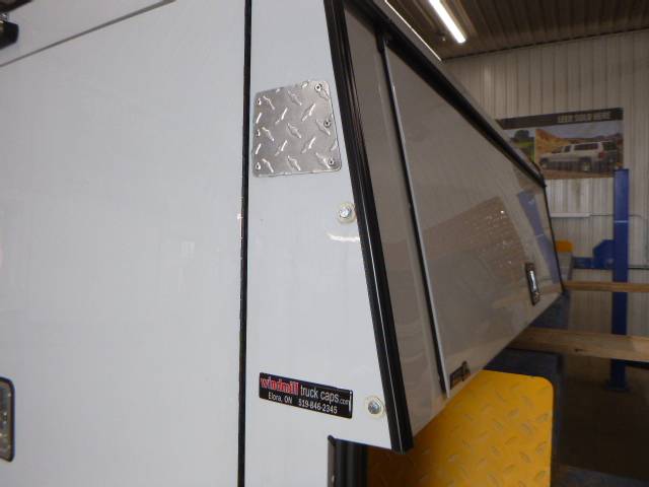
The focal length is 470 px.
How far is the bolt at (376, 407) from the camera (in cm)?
49.6
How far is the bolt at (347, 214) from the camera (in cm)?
51.7
